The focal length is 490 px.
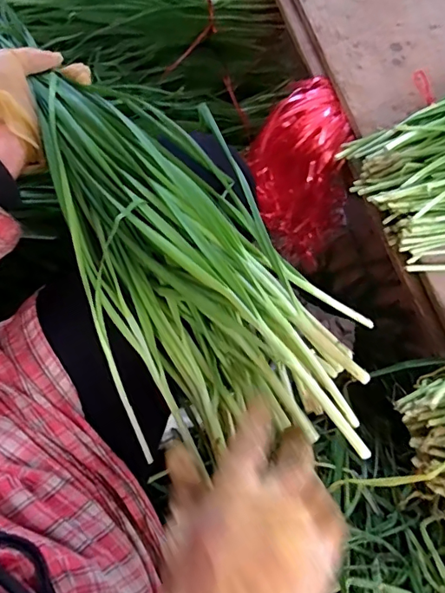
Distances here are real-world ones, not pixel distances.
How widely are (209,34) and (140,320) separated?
1.928 ft

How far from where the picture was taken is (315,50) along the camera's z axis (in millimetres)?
535

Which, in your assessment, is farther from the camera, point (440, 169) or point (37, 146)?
point (440, 169)

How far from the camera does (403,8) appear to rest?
552mm

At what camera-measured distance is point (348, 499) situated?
0.492 metres

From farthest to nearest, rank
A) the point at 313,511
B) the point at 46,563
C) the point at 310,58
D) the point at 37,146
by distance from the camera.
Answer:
the point at 310,58 → the point at 37,146 → the point at 46,563 → the point at 313,511

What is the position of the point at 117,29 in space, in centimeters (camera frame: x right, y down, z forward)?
(-14.8, -37.6, 68.5)

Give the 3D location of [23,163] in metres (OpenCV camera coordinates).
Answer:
(-0.143, -0.096, 0.357)

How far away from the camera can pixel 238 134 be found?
2.525 feet

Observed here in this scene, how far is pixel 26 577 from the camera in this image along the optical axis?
29.9 centimetres

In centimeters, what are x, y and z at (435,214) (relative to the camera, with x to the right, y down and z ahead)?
(17.8, -6.9, 40.4)

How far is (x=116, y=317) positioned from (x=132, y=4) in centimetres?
55.0

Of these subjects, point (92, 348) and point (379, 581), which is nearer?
point (92, 348)

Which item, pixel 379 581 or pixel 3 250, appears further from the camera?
pixel 379 581

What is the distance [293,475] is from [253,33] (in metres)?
0.713

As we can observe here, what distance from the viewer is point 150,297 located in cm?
34.6

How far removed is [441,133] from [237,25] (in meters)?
0.444

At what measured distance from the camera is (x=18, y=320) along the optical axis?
15.68 inches

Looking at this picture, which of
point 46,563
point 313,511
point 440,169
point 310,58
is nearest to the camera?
point 313,511

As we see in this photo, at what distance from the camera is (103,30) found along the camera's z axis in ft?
2.225

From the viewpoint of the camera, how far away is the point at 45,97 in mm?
361

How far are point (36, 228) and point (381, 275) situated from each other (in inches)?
22.05

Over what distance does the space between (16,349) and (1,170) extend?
13.6 centimetres
